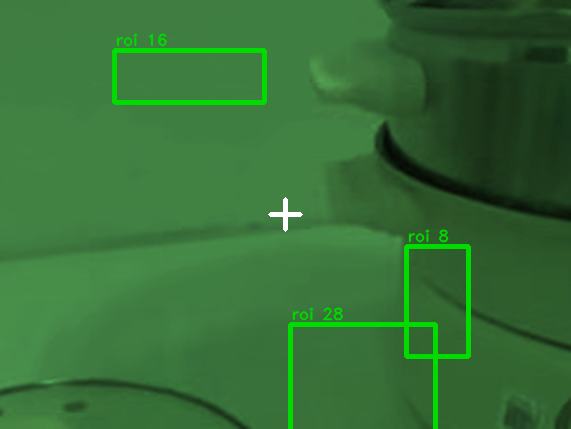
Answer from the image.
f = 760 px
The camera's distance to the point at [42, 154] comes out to 67.7 cm.
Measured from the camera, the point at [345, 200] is 38.9 cm away.
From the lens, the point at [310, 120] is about 69.2 cm away.
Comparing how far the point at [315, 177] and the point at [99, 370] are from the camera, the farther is the point at [315, 177].
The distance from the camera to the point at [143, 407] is 44.1 cm.
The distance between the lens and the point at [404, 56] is 35.3 cm.
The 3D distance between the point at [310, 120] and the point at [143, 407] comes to 33.6 cm.
